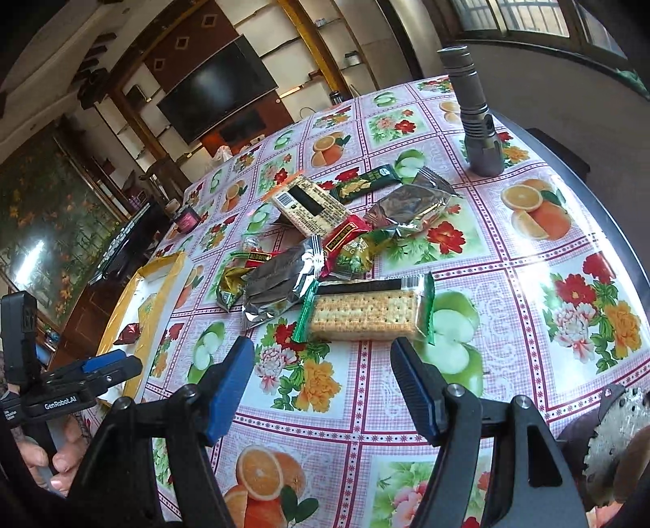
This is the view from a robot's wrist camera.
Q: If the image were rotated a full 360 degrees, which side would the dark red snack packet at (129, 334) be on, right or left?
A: Left
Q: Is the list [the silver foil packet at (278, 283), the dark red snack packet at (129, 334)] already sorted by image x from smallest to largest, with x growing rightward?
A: No
